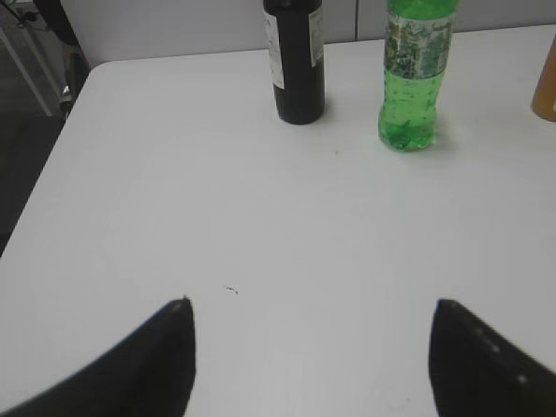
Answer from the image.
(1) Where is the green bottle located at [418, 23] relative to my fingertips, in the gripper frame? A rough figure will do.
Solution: right 9 cm, up 8 cm, forward 31 cm
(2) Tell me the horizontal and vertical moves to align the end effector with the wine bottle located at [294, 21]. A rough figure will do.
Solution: left 1 cm, up 9 cm
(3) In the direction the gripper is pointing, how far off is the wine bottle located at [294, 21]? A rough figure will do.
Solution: 37 cm
